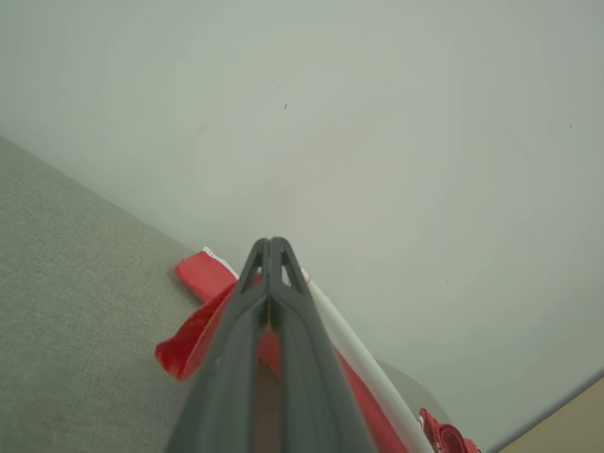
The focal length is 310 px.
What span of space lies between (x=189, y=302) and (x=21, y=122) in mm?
398

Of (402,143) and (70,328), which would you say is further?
(402,143)

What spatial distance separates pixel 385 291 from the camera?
731mm

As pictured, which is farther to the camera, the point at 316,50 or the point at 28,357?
the point at 316,50

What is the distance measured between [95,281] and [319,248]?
0.446 m

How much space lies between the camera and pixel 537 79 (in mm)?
595

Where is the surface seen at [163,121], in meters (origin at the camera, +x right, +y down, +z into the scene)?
(-0.222, -0.170, 0.475)

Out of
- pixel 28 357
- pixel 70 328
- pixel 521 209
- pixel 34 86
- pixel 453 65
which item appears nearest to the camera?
pixel 28 357

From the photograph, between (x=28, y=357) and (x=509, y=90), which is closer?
(x=28, y=357)

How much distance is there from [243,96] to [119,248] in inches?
12.36

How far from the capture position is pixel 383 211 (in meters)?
0.648

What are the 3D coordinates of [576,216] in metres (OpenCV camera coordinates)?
(0.617, -0.023, 0.738)

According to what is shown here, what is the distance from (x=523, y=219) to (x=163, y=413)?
79.6 centimetres

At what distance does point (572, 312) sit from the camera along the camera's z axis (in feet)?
2.857

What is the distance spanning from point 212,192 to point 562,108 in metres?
0.683

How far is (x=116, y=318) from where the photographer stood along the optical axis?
0.785 feet

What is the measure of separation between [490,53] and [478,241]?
0.375 meters

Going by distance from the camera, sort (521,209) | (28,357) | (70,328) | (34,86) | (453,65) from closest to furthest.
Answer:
(28,357), (70,328), (34,86), (453,65), (521,209)

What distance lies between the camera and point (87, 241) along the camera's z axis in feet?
0.962

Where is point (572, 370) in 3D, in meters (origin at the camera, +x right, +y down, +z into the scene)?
(0.812, 0.433, 0.948)

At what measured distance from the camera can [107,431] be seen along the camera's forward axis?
168 mm

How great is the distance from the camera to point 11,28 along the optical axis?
1.223 feet

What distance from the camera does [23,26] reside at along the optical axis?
0.377 metres
